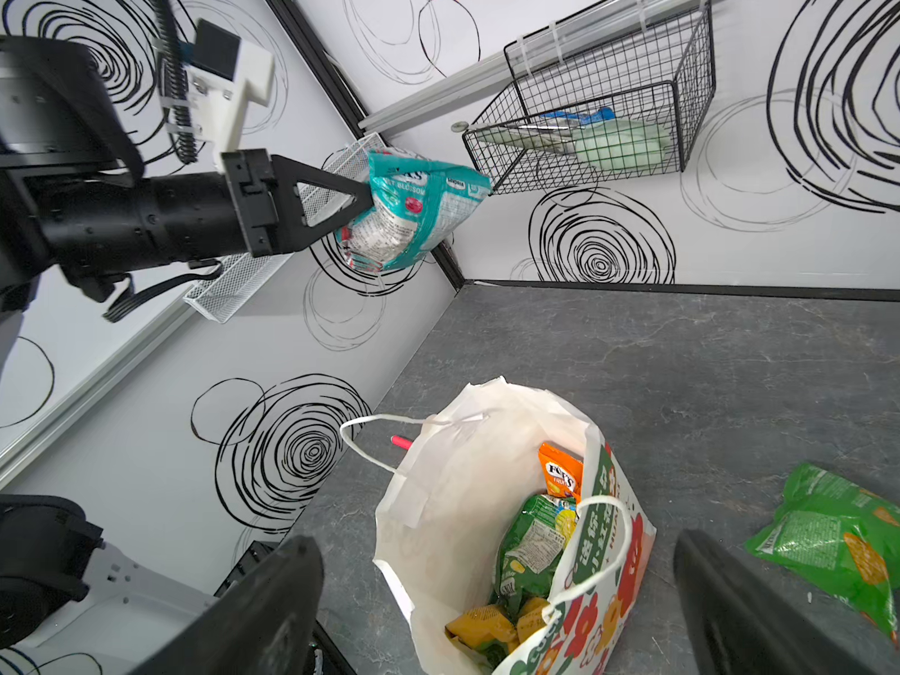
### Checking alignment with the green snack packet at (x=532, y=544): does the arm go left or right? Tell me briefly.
Going by the photo, right.

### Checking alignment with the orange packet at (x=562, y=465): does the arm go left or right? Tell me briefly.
Going by the photo, right.

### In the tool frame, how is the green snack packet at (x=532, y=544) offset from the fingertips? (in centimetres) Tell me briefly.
Shift 3.7 cm right, 30.1 cm down and 22.2 cm forward.

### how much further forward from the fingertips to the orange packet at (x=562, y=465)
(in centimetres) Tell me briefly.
About 26.3 cm, forward only.

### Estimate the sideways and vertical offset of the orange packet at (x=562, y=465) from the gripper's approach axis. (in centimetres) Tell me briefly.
Shift 7.1 cm right and 22.8 cm down.

